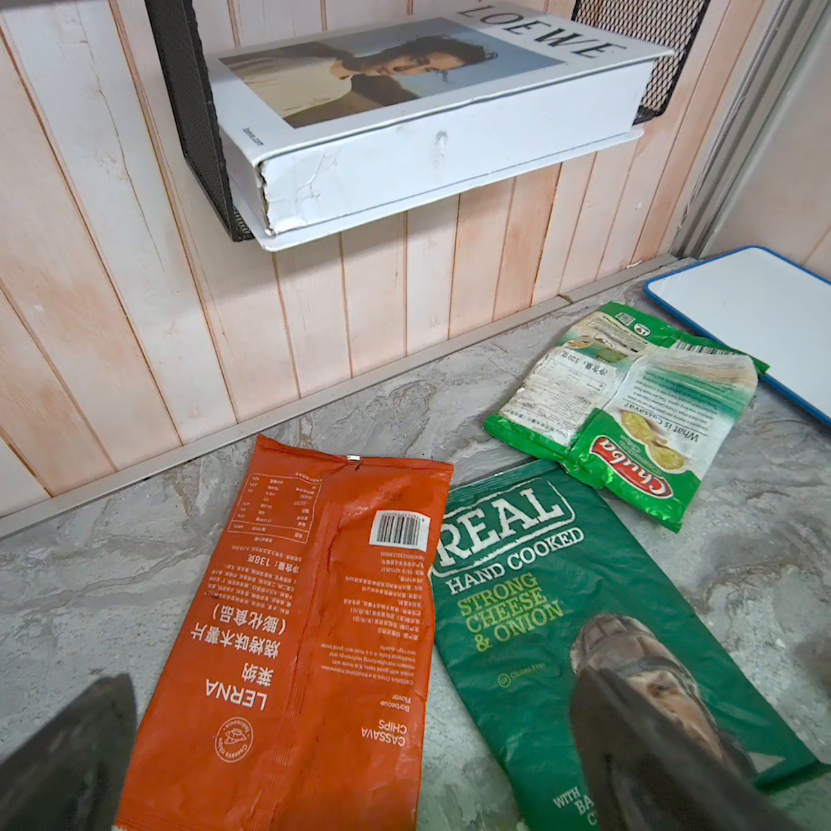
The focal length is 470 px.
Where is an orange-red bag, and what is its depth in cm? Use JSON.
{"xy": [284, 719], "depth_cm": 32.0}
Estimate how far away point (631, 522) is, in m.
0.407
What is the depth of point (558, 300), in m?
0.610
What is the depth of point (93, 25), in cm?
28.3
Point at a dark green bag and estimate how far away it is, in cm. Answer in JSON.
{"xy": [552, 593], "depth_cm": 36.1}
